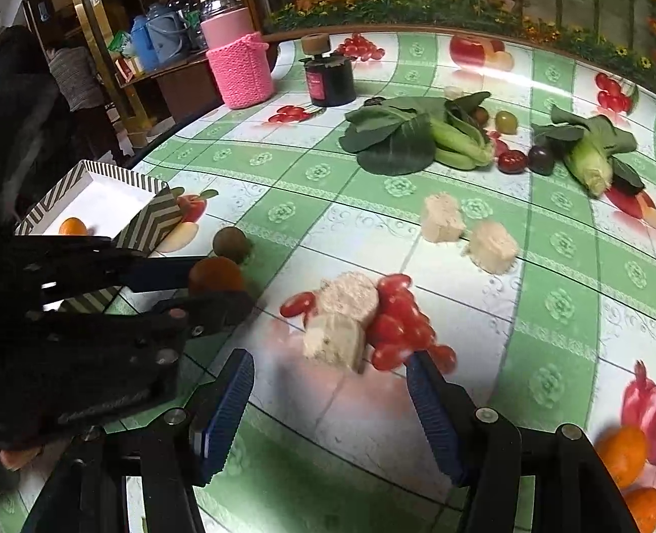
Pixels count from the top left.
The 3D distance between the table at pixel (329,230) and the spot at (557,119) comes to 10.1 inches.
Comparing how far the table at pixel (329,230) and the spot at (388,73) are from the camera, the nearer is the table at pixel (329,230).
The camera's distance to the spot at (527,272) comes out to 6.2 inches.
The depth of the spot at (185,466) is 2.3 inches.
